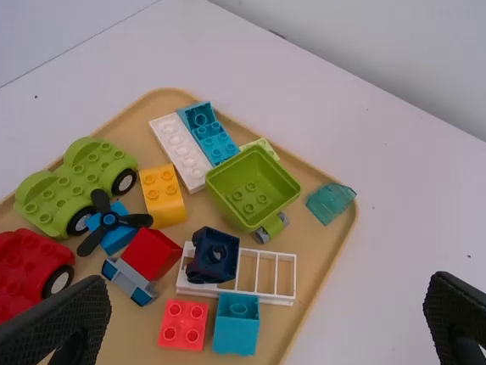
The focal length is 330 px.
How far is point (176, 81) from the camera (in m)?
0.417
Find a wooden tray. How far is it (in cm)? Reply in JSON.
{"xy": [315, 293], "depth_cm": 28.8}
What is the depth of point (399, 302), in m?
0.297
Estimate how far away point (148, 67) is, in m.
0.424
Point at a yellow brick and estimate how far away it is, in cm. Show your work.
Pixel: (163, 196)
Endpoints: (155, 166), (170, 226)
Apparent size = √((170 - 155)² + (226 - 166)²) = 62 px
True size ≈ 5.7 cm
Distance = focal length · true size / apparent size = 330 · 5.7 / 62 = 30.3 cm
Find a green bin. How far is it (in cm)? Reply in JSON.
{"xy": [252, 188], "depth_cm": 31.3}
